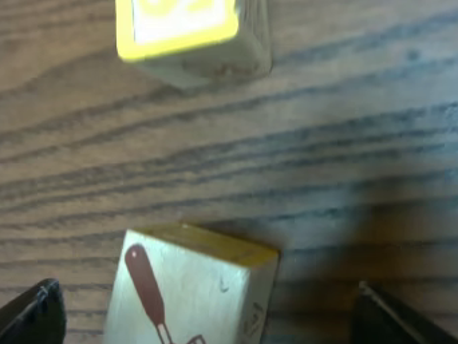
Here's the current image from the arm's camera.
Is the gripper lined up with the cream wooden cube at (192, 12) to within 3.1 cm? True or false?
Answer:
False.
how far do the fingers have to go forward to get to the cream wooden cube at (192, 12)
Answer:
Roughly 2.5 cm ahead of the tips.
